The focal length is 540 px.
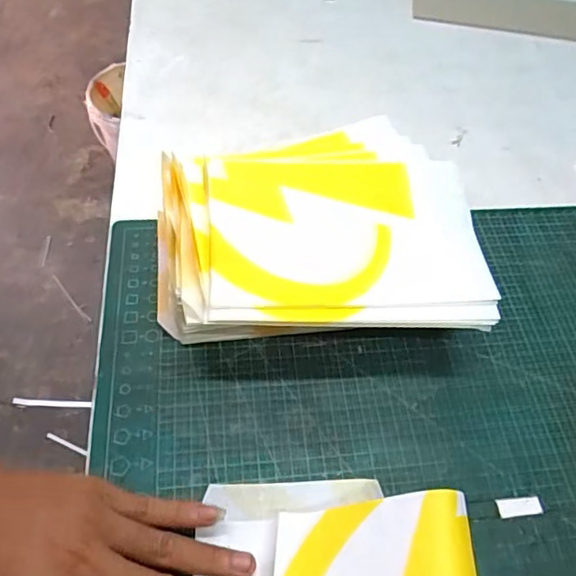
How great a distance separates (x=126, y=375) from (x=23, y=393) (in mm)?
854

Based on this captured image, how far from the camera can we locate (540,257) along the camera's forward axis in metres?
0.440

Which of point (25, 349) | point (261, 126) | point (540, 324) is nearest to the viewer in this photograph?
point (540, 324)

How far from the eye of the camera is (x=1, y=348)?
116.3cm

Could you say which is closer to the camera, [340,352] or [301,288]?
[301,288]

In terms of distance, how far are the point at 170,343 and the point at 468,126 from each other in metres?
0.353

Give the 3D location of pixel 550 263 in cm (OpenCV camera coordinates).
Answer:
(21.4, -2.0, 43.8)

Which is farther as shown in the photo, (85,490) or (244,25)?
(244,25)

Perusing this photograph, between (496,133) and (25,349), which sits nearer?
(496,133)

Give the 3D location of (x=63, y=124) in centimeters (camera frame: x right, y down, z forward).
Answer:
(-64.7, -47.1, 155.9)

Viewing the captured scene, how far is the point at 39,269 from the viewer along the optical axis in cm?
128.3

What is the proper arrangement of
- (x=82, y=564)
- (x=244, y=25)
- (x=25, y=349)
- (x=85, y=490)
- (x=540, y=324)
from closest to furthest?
(x=82, y=564) → (x=85, y=490) → (x=540, y=324) → (x=244, y=25) → (x=25, y=349)

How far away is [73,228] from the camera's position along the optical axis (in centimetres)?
133.6

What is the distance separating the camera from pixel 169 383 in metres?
0.360

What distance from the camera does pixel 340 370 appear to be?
370mm

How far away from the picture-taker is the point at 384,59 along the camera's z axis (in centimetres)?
57.8

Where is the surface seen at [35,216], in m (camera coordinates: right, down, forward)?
(-0.649, -0.184, 1.388)

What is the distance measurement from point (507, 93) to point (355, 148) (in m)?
0.258

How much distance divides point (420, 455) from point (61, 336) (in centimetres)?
102.4

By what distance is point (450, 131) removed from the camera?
515 mm

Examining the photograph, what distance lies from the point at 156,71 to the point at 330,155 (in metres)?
0.256

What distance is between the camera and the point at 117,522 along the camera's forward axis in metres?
0.282

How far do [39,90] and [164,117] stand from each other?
1374 millimetres
